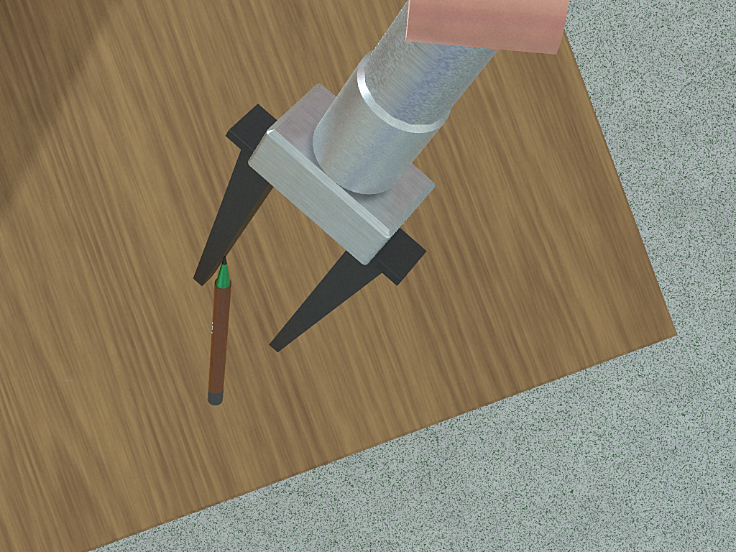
Input: What's the distance from my viewpoint to the pen @ [219, 335]? No need to be exact.
Output: The pen @ [219, 335] appears at a camera distance of 0.74 meters.
Input: What's the distance from my viewpoint to the surface at [64, 418]? No need to be exact.
Output: The surface at [64, 418] appears at a camera distance of 0.86 meters.
Input: What's the distance from my viewpoint to the surface at [484, 80]? No need to be exact.
Output: The surface at [484, 80] appears at a camera distance of 0.86 meters.
Input: What's the distance from my viewpoint to the surface at [642, 185]? No need to be exact.
Output: The surface at [642, 185] appears at a camera distance of 1.70 meters.
Input: What's the distance from my viewpoint to the surface at [227, 291]? No need to be exact.
Output: The surface at [227, 291] appears at a camera distance of 0.71 meters.
Input: What's the distance from my viewpoint to the surface at [368, 196]? No need to be exact.
Output: The surface at [368, 196] appears at a camera distance of 0.59 meters.
Input: Distance of the surface at [388, 183] from the lens? No need to be exact.
Output: The surface at [388, 183] appears at a camera distance of 0.58 meters.
